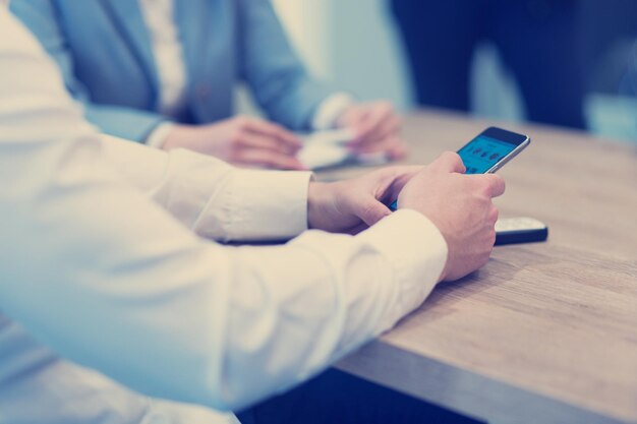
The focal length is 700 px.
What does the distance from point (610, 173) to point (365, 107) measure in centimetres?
44

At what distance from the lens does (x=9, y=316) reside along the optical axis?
501 millimetres

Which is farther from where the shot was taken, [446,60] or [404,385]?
[446,60]

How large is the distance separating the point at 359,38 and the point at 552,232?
2.17m

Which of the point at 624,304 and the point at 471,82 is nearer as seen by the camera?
the point at 624,304

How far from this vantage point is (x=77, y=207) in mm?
445

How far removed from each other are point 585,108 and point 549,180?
101 cm

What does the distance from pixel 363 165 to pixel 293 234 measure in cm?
34

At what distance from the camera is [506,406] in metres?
0.48

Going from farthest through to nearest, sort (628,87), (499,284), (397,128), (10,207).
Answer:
(628,87), (397,128), (499,284), (10,207)

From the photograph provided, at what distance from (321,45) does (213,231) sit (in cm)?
209

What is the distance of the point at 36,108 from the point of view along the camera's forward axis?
1.49ft

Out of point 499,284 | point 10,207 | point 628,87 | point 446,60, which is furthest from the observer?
point 628,87

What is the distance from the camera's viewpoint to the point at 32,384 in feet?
1.82

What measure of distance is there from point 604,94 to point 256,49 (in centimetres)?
236

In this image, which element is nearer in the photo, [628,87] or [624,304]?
[624,304]

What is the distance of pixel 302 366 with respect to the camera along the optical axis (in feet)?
1.62

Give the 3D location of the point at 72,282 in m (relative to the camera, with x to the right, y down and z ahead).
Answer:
(-0.16, 0.04, 0.44)

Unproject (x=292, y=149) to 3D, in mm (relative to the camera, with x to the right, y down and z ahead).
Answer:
(-39, -94, 1051)

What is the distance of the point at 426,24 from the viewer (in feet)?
6.89

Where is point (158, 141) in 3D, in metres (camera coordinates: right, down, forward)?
(-0.25, -0.11, 1.06)

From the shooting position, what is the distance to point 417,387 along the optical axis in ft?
1.71

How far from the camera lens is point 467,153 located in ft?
2.42
